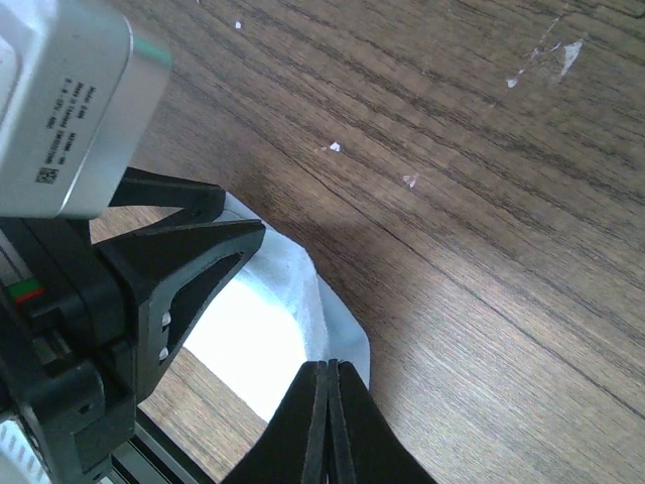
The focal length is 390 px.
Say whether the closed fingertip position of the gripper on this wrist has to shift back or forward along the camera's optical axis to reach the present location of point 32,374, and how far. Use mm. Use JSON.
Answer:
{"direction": "back", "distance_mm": 19}

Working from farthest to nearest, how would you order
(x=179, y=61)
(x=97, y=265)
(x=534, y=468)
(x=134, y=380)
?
(x=179, y=61) → (x=534, y=468) → (x=134, y=380) → (x=97, y=265)

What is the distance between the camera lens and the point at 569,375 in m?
0.142

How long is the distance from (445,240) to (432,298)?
2.4 centimetres

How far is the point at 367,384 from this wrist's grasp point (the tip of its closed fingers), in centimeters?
8.3

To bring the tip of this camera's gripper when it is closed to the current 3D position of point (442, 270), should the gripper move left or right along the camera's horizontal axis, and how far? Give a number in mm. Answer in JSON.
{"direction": "right", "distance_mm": 46}

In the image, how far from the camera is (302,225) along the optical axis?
173mm

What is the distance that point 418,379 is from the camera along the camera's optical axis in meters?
0.165

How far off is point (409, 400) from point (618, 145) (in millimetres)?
122

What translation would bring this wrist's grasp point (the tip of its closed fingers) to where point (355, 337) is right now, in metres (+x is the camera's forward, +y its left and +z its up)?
(0.072, -0.013, -0.006)

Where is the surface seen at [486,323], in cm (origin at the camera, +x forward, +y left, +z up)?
(15.0, -6.4, -3.1)

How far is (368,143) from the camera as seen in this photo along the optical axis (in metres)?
0.156

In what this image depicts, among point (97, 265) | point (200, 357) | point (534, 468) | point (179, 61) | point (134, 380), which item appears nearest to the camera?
point (97, 265)

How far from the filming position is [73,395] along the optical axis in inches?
3.14

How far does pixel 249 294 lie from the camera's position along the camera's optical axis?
7.27 inches

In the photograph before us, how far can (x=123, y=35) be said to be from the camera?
0.224 feet

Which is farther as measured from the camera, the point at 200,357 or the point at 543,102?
the point at 200,357

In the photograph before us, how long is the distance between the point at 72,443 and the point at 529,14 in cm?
17.9

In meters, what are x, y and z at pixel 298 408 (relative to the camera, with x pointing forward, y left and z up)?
(0.069, 0.004, -0.029)

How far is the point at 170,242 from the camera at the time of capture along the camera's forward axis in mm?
119

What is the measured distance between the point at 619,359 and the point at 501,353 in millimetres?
38

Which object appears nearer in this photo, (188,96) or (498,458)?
(498,458)

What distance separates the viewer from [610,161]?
127mm

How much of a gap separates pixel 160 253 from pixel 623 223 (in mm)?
147

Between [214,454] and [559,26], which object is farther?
[214,454]

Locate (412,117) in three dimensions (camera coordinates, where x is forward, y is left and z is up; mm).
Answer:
(148, -35, 47)

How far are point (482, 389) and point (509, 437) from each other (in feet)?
0.070
